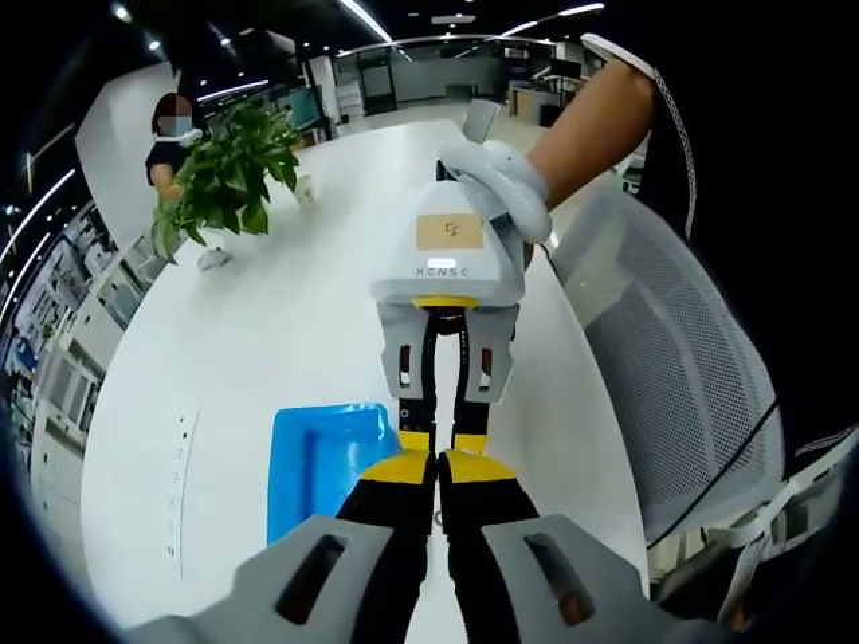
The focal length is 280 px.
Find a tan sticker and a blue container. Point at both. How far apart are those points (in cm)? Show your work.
Tan sticker: pixel (458, 228), depth ≈ 10.4 cm
Blue container: pixel (324, 446), depth ≈ 27.6 cm
Difference across the image ≈ 21.6 cm
Depth difference = 27.6 − 10.4 = 17.2 cm
Total distance = √(difference across the image² + depth difference²) = √(21.6² + 17.2²) = 27.6 cm
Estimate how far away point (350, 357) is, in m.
0.351
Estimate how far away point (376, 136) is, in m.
1.208
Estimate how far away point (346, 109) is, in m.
4.971
